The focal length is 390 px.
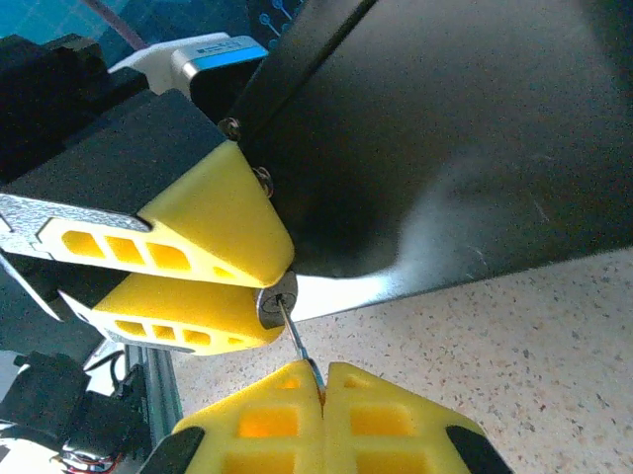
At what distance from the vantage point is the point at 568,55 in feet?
0.20

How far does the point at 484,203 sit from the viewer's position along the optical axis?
8.3 cm

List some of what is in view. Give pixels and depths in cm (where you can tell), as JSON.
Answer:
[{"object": "key", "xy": [300, 346]}, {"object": "speckled tabletop", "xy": [514, 355], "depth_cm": 21.9}, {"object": "padlock", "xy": [277, 299], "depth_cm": 12.0}]

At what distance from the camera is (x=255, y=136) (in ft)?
0.42

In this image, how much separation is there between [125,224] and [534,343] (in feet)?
0.71

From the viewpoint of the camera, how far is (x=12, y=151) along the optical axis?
0.349ft

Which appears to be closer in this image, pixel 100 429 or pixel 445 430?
pixel 445 430

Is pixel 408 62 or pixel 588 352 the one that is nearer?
pixel 408 62

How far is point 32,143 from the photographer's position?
11.0 cm

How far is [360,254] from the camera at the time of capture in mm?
122

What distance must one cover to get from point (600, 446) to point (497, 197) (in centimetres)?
16.4

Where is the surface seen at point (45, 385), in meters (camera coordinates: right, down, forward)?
(-0.274, 0.146, 0.386)

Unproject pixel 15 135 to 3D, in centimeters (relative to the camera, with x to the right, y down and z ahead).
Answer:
(-8.4, -2.9, 10.6)

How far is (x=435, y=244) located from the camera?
0.319 feet

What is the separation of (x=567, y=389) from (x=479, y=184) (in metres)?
0.17

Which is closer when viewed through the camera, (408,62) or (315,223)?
(408,62)

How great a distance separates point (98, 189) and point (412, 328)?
23.3 centimetres

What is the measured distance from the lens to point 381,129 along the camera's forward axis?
0.10m
